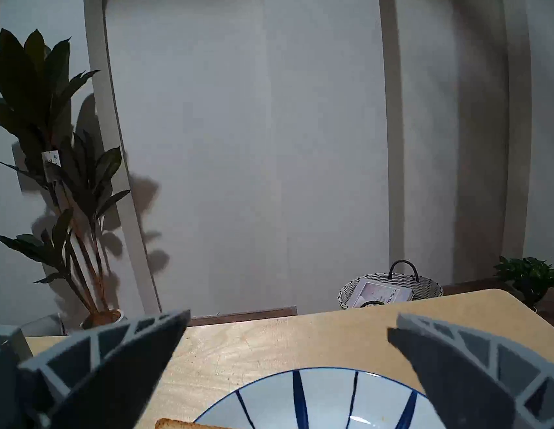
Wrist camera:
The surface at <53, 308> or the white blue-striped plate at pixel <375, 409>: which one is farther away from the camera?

That would be the surface at <53, 308>.

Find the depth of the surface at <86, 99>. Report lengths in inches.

The depth is 53.1 in.

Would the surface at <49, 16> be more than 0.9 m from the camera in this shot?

Yes

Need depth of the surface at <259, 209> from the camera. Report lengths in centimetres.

Roughly 168.8 cm from the viewpoint.

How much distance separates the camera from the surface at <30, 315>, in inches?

Depth: 71.3 in.

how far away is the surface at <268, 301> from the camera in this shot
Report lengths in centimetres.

Maybe 182.4 cm.

